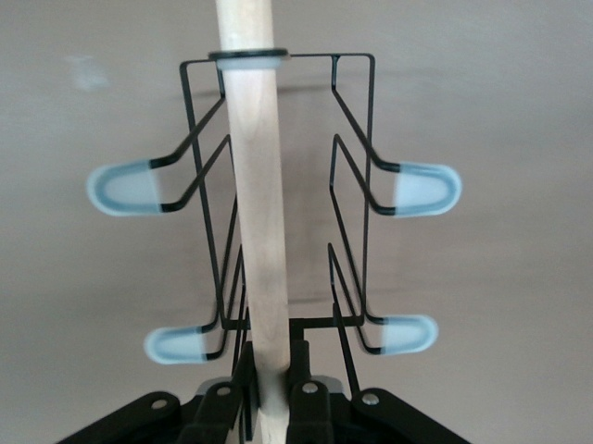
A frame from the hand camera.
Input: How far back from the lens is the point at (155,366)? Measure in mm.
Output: 443 mm
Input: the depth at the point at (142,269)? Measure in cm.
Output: 40.3 cm
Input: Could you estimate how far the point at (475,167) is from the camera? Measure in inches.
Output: 14.3 in
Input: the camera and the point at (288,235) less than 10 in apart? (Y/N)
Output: N
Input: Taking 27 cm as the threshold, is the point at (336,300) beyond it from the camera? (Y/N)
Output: Y
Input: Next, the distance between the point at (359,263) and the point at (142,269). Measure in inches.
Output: 9.6 in
